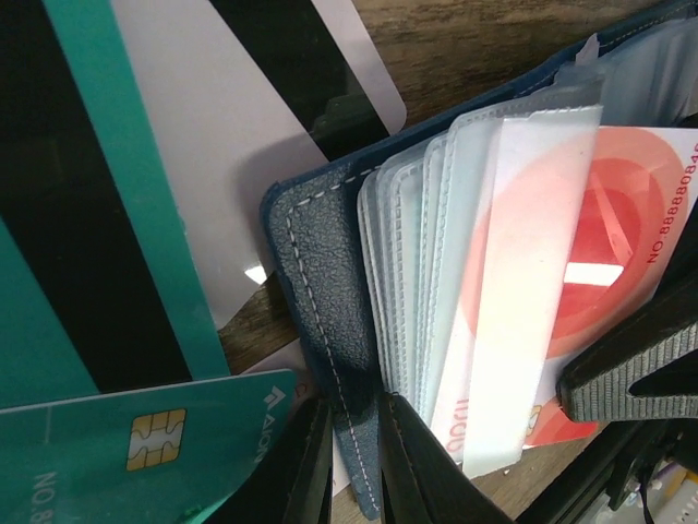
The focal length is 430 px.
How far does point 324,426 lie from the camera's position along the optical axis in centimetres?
8.0

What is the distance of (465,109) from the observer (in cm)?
8.5

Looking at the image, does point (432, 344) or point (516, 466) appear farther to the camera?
point (516, 466)

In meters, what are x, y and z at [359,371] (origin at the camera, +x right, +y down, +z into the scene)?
(0.001, 0.023, 0.092)

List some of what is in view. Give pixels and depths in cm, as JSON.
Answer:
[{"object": "red blotch", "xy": [594, 246], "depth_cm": 8.9}]

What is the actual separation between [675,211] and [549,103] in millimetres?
35

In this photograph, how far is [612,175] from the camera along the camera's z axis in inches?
3.25

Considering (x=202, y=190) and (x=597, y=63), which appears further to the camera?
(x=597, y=63)

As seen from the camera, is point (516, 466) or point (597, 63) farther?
point (516, 466)

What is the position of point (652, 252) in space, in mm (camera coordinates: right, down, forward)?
(65, -3, 92)

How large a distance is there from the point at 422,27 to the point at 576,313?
6.9 centimetres

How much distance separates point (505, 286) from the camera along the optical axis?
0.087 metres

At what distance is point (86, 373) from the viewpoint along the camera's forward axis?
0.061m

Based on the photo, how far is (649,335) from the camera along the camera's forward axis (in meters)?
0.095

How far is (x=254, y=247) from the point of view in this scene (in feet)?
0.233

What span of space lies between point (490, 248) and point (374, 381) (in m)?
0.039

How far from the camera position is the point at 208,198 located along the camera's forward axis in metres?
0.063

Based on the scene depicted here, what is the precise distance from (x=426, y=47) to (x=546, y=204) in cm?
3.7
